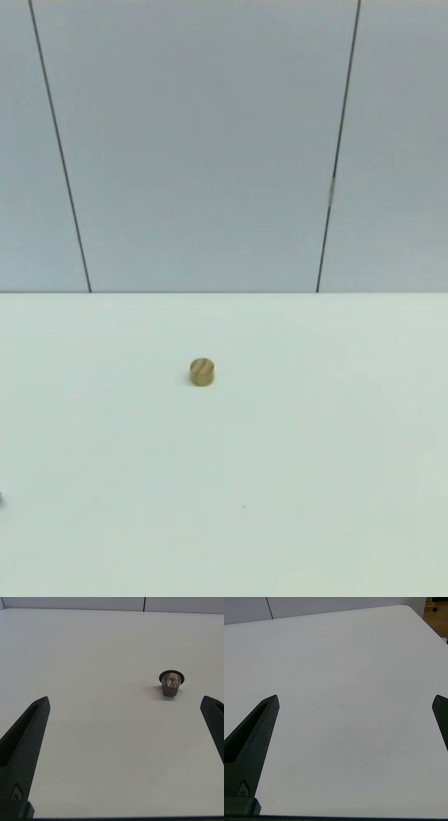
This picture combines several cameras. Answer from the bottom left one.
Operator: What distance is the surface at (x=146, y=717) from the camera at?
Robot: 25.6 cm
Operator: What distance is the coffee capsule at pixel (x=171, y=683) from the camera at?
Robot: 27.3 cm
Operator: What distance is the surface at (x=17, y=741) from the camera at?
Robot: 8.8 cm
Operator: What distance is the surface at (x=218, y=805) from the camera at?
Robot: 17.3 cm
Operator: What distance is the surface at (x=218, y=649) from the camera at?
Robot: 40.9 cm
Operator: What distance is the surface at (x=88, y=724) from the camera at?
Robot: 24.5 cm
